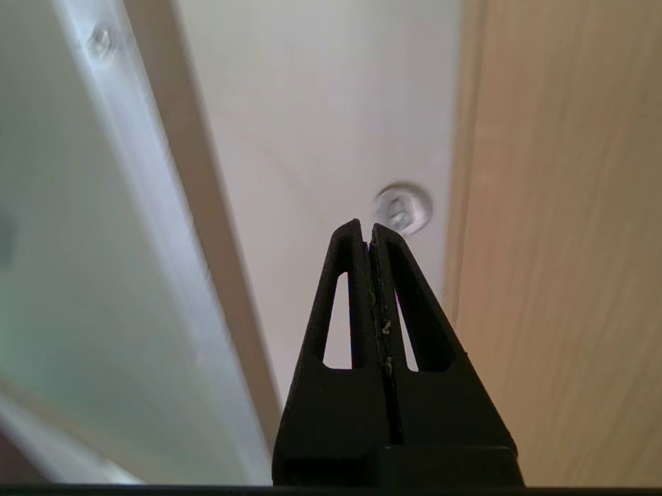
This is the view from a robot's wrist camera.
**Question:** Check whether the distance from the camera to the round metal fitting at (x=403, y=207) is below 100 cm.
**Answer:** Yep.

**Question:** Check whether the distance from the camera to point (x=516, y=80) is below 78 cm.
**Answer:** Yep.

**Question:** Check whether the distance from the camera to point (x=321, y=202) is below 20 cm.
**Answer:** Nope.

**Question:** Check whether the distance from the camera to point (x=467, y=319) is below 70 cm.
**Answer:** Yep.

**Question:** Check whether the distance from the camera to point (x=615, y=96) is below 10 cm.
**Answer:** Nope.

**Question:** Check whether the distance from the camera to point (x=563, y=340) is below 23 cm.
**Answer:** Nope.

